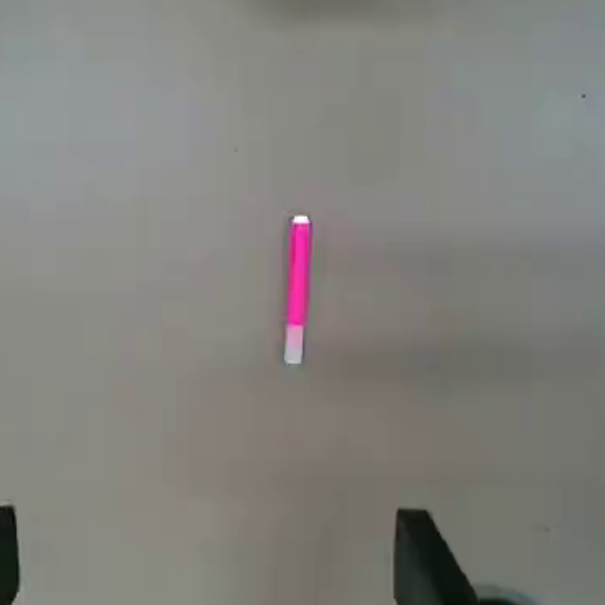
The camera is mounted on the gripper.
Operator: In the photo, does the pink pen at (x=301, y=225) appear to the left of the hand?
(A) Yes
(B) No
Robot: (B) No
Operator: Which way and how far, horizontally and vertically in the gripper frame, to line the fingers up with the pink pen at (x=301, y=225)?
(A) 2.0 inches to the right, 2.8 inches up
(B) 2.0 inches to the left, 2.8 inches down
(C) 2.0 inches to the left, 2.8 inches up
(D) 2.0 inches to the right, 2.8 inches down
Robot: (A) 2.0 inches to the right, 2.8 inches up
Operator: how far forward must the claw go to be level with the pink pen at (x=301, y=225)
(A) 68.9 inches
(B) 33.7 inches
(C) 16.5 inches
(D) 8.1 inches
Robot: (C) 16.5 inches
